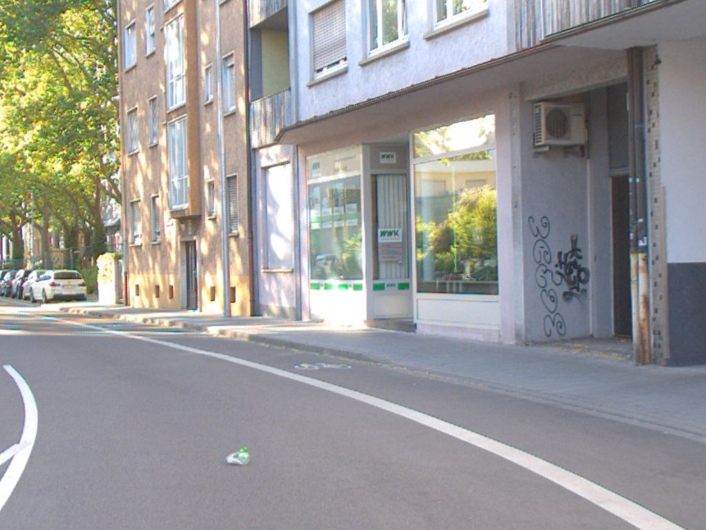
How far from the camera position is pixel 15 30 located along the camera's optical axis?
169 ft

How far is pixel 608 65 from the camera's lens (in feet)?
57.3

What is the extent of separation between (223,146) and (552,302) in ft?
47.7

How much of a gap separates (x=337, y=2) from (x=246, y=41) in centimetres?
561

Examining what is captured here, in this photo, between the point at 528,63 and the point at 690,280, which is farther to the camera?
the point at 528,63

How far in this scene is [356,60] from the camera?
85.0ft

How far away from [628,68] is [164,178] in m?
25.6

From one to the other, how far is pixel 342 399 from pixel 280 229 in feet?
57.8

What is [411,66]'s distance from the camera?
23.4 meters

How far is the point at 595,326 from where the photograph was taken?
19.9 metres

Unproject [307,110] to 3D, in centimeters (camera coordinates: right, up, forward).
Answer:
(-97, 318, 2853)

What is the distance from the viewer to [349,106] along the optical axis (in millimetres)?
23517

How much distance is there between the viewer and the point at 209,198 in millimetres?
36141

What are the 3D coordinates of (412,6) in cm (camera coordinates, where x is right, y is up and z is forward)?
(105, 433, 2330)

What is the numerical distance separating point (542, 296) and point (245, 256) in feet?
47.4

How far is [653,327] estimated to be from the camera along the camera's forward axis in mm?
16552

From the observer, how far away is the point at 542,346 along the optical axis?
713 inches

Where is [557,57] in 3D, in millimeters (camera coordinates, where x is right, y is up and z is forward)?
(2755, 2682, 17969)

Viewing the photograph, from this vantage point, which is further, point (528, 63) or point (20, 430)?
point (528, 63)

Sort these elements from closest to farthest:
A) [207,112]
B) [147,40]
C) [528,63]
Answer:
1. [528,63]
2. [207,112]
3. [147,40]

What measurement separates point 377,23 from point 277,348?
292 inches

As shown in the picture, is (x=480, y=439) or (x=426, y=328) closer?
(x=480, y=439)

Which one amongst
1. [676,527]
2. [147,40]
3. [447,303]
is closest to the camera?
[676,527]
